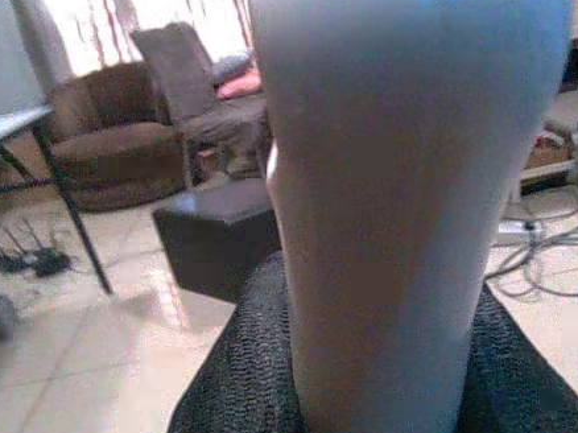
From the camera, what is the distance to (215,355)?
0.264 ft

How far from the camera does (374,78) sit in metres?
0.05

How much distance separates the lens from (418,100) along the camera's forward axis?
54mm

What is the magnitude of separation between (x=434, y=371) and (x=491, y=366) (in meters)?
0.01

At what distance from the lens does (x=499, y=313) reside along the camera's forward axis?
76 millimetres

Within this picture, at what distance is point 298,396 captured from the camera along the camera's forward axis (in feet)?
0.20

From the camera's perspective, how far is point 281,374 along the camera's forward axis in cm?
6.2

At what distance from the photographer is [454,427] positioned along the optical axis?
0.06m

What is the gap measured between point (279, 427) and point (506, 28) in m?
0.05

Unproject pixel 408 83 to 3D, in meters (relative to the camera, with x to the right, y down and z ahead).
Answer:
(0.012, -0.013, 0.053)

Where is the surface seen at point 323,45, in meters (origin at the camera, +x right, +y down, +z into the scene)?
(0.004, -0.017, 0.055)

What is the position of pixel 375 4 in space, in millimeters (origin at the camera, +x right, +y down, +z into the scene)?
(8, -20, 50)

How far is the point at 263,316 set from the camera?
6.8 cm

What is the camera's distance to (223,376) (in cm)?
6.2
